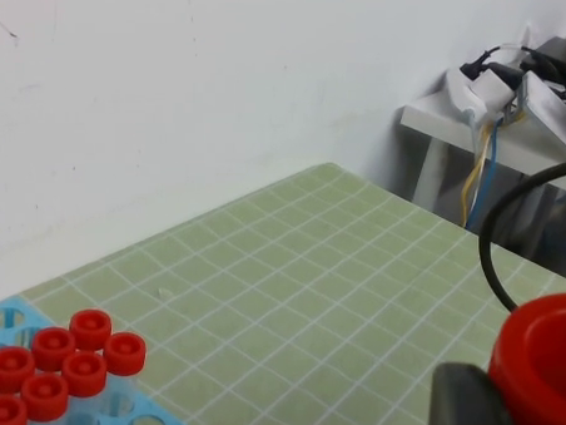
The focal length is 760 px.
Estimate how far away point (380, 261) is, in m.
0.90
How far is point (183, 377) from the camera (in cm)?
66.1
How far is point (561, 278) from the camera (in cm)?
96.7
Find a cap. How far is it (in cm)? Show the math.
Position in the image: (44, 391)
Endpoints: (45, 374), (45, 420)
Span in the image = 420 - 374 = 46 px
Physical span ≈ 3.0 cm
Depth = focal length × physical span / span in the image = 760 × 3.0 / 46 = 49.6 cm
